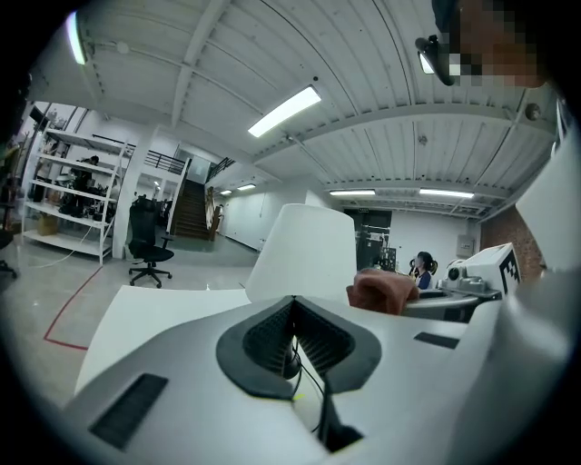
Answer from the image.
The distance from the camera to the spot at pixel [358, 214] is 466 centimeters.
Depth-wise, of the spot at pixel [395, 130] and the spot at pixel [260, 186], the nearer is the spot at pixel [395, 130].
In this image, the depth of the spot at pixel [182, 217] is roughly 417 centimeters.
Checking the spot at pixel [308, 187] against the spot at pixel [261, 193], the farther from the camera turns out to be the spot at pixel [261, 193].
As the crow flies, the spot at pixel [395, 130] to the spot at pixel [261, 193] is 422 centimeters.
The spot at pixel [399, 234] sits 375 centimeters from the camera.
